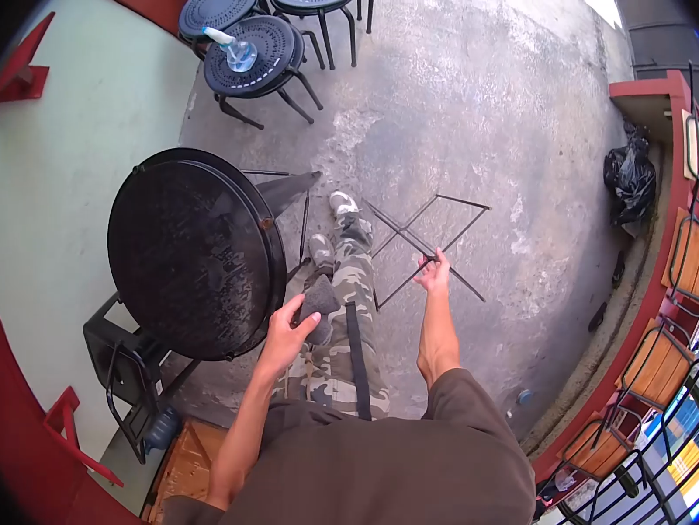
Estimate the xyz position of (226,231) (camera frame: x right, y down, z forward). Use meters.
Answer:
(-0.214, -0.055, 0.431)

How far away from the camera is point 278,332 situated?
371 mm

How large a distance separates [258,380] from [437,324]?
0.331 meters

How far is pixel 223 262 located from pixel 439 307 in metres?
0.437

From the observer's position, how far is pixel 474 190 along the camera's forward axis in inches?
45.01

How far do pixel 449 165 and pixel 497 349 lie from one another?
3.827ft

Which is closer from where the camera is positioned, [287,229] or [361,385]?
[361,385]

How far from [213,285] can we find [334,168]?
0.820m

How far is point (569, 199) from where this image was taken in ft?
3.841

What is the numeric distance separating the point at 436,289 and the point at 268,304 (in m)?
0.372

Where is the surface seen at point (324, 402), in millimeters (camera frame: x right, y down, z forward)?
(-48, 254, 442)

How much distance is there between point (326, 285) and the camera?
431 mm

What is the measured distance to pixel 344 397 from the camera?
0.452m

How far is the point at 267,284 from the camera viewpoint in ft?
1.544

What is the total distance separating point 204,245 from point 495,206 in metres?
1.257

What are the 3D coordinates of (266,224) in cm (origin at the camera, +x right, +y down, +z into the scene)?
(-14.3, -6.6, 44.8)

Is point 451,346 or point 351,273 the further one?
point 351,273

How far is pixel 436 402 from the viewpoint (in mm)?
313

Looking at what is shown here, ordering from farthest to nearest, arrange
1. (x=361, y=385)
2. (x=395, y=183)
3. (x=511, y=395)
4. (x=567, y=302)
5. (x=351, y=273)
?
(x=511, y=395), (x=567, y=302), (x=395, y=183), (x=351, y=273), (x=361, y=385)

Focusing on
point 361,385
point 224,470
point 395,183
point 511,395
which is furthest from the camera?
point 511,395

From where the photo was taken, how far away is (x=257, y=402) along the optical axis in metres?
0.329

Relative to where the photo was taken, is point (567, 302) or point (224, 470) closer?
point (224, 470)

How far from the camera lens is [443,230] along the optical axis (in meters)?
1.204
